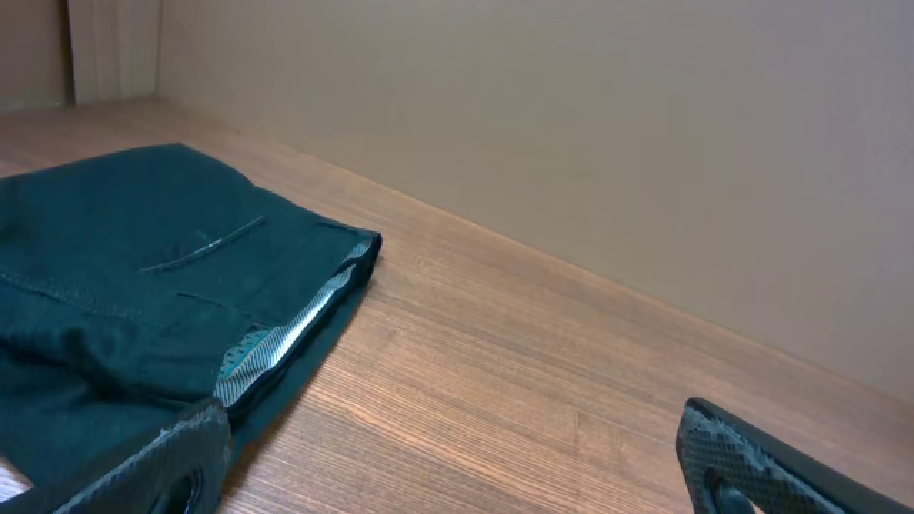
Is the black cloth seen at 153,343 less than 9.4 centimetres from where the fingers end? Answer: no
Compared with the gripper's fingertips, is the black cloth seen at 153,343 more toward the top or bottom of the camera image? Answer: top
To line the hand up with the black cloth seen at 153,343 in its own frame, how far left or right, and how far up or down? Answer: left by 15.4 centimetres, then down by 6.9 centimetres
